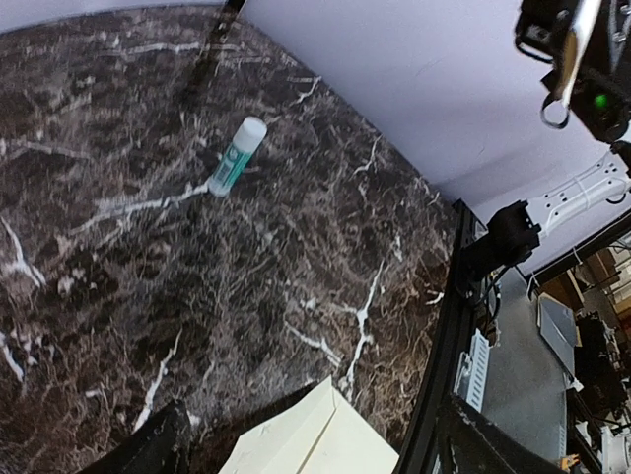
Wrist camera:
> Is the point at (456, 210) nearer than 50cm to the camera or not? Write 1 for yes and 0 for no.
0
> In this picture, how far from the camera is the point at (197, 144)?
Maybe 36.0cm.
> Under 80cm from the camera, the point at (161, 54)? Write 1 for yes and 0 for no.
1
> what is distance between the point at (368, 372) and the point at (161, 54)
They're about 49.3cm apart.
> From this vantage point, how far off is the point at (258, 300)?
Approximately 30.1cm.
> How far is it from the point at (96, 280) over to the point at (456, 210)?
Best guess: 68.0cm.
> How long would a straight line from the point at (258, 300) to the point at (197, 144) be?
It's about 19.0cm.
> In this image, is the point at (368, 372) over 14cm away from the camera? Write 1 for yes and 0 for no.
1
